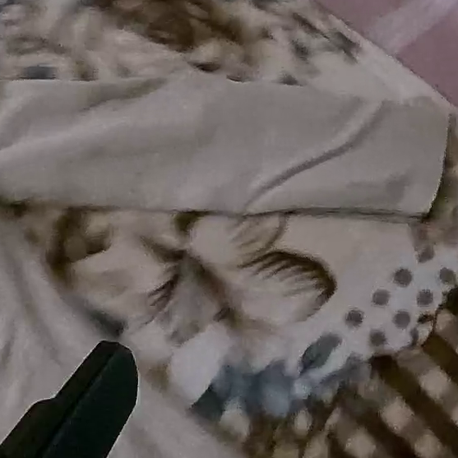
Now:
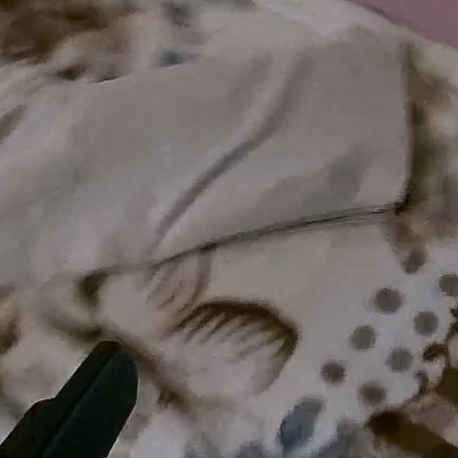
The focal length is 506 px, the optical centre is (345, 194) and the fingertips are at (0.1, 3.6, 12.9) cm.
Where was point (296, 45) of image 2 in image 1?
[381, 98]
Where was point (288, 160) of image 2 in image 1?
[359, 169]
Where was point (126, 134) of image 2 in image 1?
[246, 122]
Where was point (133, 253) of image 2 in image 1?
[232, 204]
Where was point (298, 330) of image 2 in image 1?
[336, 283]
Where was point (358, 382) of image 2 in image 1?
[370, 329]
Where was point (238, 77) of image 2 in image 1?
[338, 108]
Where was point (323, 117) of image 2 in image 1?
[389, 148]
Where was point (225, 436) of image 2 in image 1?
[260, 351]
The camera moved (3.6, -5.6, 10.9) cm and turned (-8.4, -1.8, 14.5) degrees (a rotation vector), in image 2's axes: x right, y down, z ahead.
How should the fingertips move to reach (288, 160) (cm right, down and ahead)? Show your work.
In image 1: (359, 169)
Lens distortion: small
Corrected for the turn = (359, 169) rotated by (8.4, 1.8, -14.5) degrees = (359, 89)
Parallax in x = 359 − 288 = 71 px
Pixels from centre = 359 − 345 = 14 px
Depth = (focal length × move right − pixels from centre × move ahead) / parallax = (506 × 3.6 − 14 × 10.9) / 71 = (1821.6 − 152.6) / 71 = 1669 / 71 = 23.5 cm
Right of the camera = (x − centre x) × depth / focal length = (288 − 345) × 23.5 / 506 = -2.6 cm
Down from the camera = (y − centre y) × depth / focal length = (160 − 194) × 23.5 / 506 = -1.6 cm
From the fingertips = (right, down, depth) − fingertips = (-2.6, -1.6, 23.5) − (0.1, 3.6, 12.9) = (-2.7, -5.2, 10.6) cm
Between the fingers? no
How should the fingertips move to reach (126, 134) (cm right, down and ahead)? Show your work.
In image 1: (246, 122)
Lens distortion: too large to triangulate
Depth ≈ 24.3 cm
Right of the camera ≈ -11.3 cm
Down from the camera ≈ -3.1 cm
From the fingertips = (right, down, depth) − fingertips = (-11.3, -3.1, 24.3) − (0.1, 3.6, 12.9) = (-11.4, -6.7, 11.4) cm
Between the fingers? no
